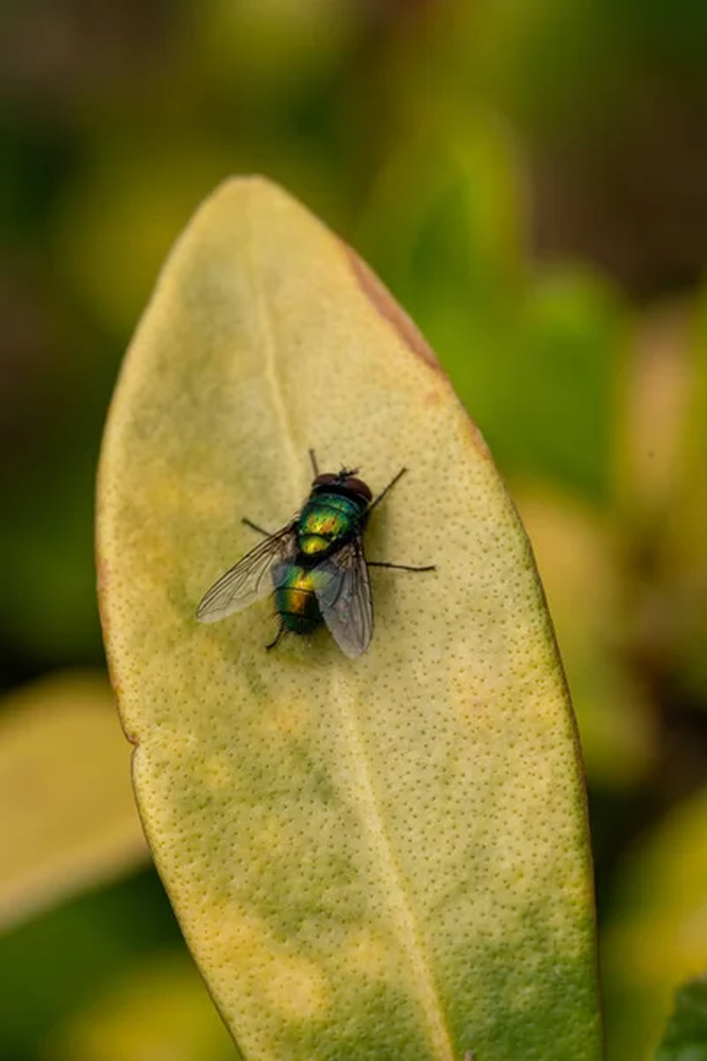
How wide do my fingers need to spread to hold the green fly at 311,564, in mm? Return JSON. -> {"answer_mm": 9}
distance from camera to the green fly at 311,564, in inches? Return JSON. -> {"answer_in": 4.5}
